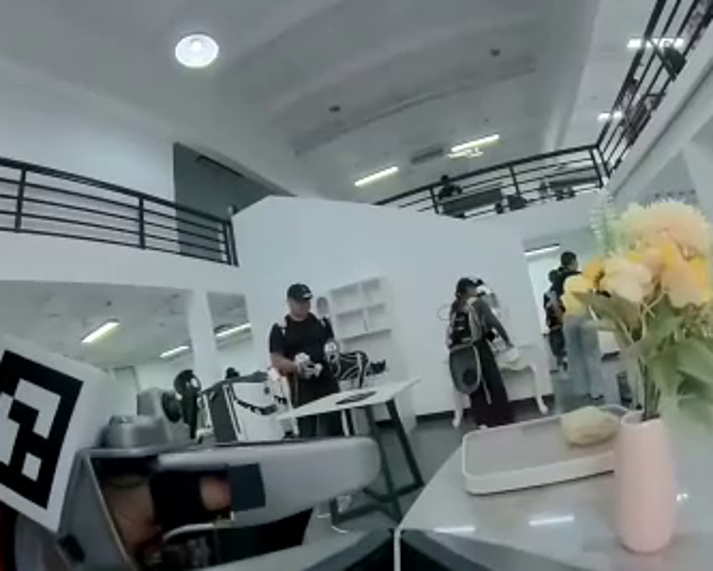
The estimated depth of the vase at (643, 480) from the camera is 16.3 centimeters.
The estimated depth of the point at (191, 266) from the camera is 414.6 centimeters.
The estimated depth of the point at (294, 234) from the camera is 438.7 centimeters.
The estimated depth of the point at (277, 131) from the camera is 576.9 centimeters.
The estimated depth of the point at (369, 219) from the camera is 396.1 centimeters.
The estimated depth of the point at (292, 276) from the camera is 432.4 centimeters.
